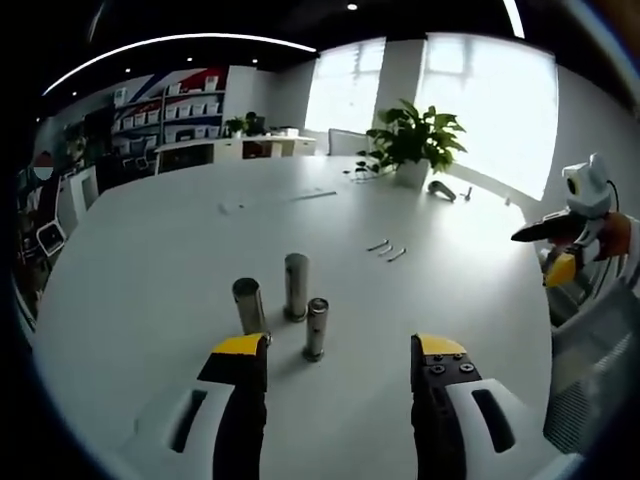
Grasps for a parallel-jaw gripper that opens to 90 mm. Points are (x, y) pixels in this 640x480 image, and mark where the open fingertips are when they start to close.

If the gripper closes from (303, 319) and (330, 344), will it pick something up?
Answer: Yes

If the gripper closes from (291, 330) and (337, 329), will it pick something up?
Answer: Yes

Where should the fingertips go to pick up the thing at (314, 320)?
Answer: [[290, 328], [339, 335]]

